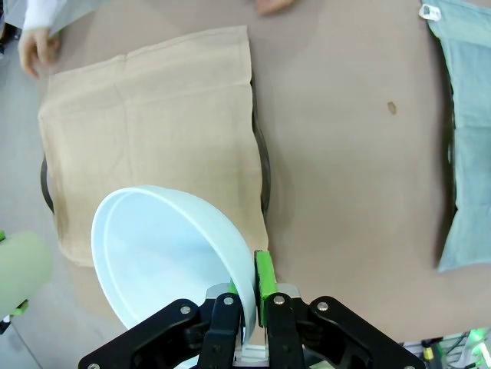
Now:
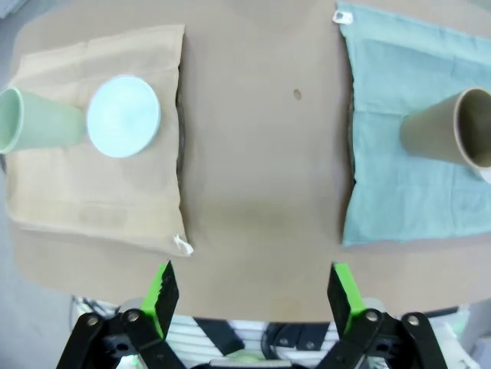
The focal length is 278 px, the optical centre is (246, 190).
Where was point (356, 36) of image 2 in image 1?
[450, 37]
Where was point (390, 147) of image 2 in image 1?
[486, 164]
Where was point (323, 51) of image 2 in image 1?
[414, 54]
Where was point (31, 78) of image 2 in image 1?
[64, 103]
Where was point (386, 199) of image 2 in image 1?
[480, 221]
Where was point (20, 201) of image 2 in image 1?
[74, 238]
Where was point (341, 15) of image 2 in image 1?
[427, 10]
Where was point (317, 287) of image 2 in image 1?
[407, 311]
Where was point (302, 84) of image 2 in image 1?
[396, 96]
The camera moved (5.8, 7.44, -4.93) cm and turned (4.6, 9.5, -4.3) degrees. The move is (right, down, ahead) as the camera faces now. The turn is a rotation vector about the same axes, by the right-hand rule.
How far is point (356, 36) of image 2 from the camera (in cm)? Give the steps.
Match in image 1: (450, 37)
Lens distortion: too large to triangulate
Depth ≈ 34.3 cm
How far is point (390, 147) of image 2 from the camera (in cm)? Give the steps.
Match in image 1: (486, 164)
Lens distortion: too large to triangulate
Depth ≈ 36.9 cm
